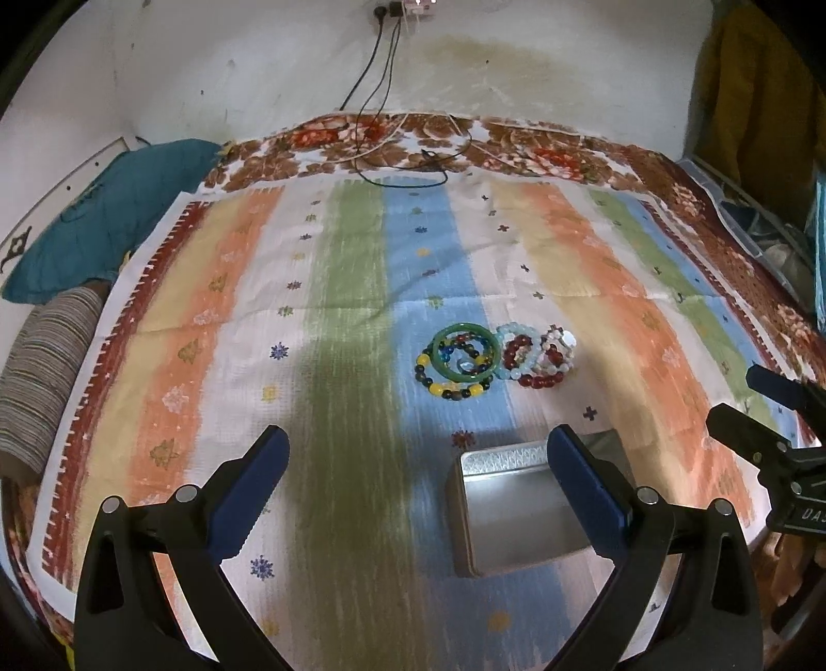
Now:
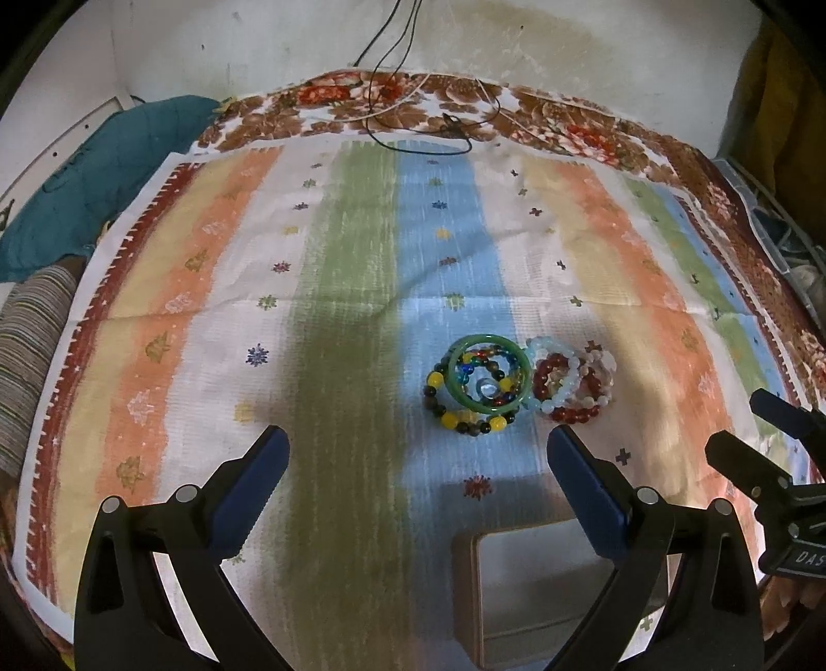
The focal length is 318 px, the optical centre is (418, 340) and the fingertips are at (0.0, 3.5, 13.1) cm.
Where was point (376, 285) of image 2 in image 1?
[371, 294]
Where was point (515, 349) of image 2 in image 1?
[487, 333]
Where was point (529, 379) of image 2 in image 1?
[500, 356]
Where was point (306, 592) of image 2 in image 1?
[323, 533]
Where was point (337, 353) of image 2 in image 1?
[343, 346]
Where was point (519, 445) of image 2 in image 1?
[494, 406]
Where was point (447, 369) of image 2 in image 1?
[432, 351]
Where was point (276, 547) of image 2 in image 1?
[298, 495]
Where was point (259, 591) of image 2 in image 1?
[282, 537]
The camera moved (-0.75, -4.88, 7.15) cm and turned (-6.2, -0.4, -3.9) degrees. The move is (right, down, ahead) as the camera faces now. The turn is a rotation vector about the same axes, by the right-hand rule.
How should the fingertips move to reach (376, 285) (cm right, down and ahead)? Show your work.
Match in image 1: (371, 294)
Lens distortion: small
Without the rotation = (371, 294) rotated by (6.2, 0.4, 3.9) degrees = (377, 255)
Shift in y = 255 - 285 = -30 px
Pixels from centre = 255 - 340 = -85 px
Depth = (focal length × move down - pixels from centre × move ahead) / shift = (318 × (-4.88) - (-85) × 7.15) / (-30) = (-1551.84 - (-607.75)) / (-30) = -944.09 / (-30) = 31.5 cm
Right of the camera ≈ -4.3 cm
Down from the camera ≈ -5.5 cm
Offset = (right, down, depth) - fingertips = (-4.3, -5.5, 31.5) - (0.0, 3.5, 13.1) = (-4.3, -9.0, 18.4) cm
Between the fingers? no
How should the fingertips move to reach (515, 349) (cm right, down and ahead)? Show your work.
Match in image 1: (487, 333)
Lens distortion: small
Without the rotation = (487, 333) rotated by (6.2, 0.4, 3.9) degrees = (491, 303)
Shift in y = 303 - 349 = -46 px
Pixels from centre = 303 - 340 = -37 px
Depth = (focal length × move down - pixels from centre × move ahead) / shift = (318 × (-4.88) - (-37) × 7.15) / (-46) = (-1551.84 - (-264.55)) / (-46) = -1287.29 / (-46) = 28.0 cm
Right of the camera ≈ 8.9 cm
Down from the camera ≈ 0.8 cm
Offset = (right, down, depth) - fingertips = (8.9, 0.8, 28.0) - (0.0, 3.5, 13.1) = (8.9, -2.7, 14.9) cm
Between the fingers? no
